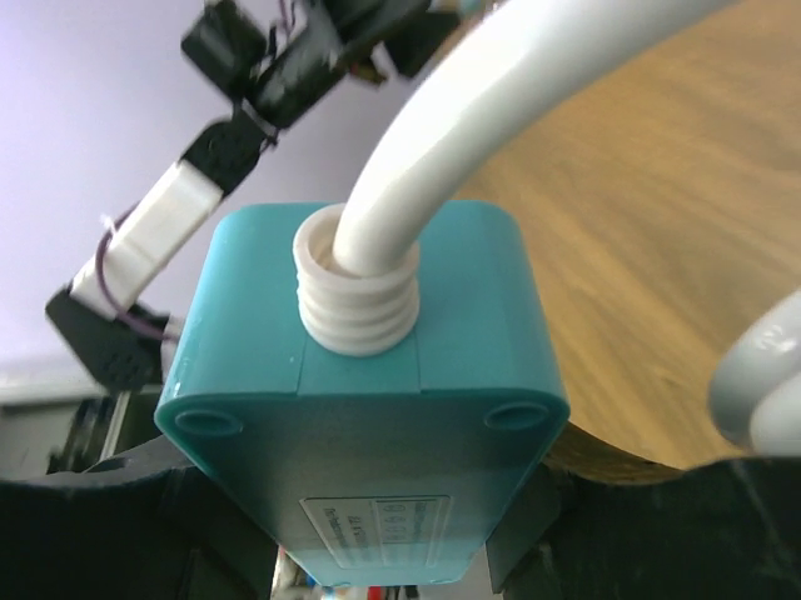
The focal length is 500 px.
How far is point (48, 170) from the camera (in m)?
0.671
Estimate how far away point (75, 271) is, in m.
0.773
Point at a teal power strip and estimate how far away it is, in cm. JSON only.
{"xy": [382, 465], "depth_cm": 7.1}
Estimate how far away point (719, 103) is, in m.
0.236
